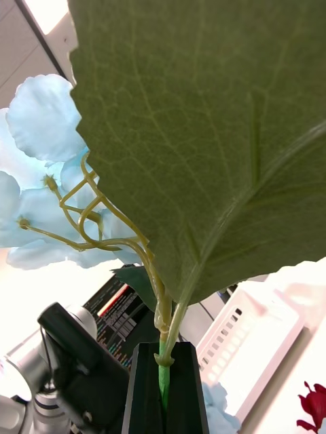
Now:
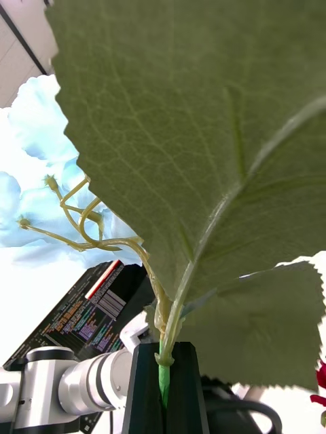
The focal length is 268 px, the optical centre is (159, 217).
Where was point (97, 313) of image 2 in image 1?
[107, 331]
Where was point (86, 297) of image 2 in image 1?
[98, 314]
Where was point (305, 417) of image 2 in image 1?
out of view
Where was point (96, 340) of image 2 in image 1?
hidden
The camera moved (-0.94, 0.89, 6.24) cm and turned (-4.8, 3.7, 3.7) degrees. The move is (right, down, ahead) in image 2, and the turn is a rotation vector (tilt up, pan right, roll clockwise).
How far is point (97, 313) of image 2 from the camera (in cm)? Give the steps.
Same point in image 1: (107, 331)
Lens distortion: small
With the camera's turn undone = (107, 331) rotated by (4.8, -3.7, -3.7) degrees = (97, 310)
Shift in y = 310 - 313 = -3 px, too small to triangulate
Depth ~ 185.0 cm
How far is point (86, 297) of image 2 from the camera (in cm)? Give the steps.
Same point in image 1: (98, 314)
Lens distortion: small
With the camera's turn undone = (98, 314) rotated by (4.8, -3.7, -3.7) degrees = (87, 295)
Shift in y = 295 - 297 = -2 px, too small to triangulate
Depth ~ 187.5 cm
